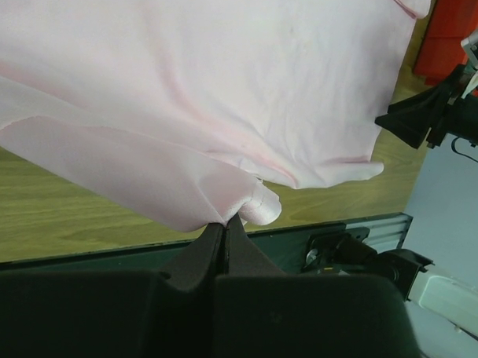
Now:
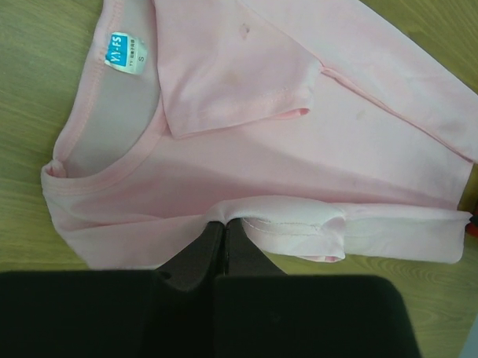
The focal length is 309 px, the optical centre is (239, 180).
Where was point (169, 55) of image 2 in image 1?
out of view
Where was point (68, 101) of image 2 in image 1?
out of view
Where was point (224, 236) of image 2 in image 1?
on the gripper
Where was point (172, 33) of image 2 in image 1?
out of view
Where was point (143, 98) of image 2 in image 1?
out of view
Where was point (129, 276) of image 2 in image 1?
on the gripper
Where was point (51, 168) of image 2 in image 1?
out of view
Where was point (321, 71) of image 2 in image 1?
out of view
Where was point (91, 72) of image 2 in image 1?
out of view
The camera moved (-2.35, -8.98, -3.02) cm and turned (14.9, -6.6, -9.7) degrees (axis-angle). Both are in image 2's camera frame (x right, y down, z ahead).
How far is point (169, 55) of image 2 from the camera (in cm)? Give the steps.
In image 1: out of view, so can't triangulate
Depth by eye: about 23.4 cm
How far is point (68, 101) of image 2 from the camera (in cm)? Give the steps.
In image 1: out of view, so can't triangulate
Depth by eye: about 21.7 cm
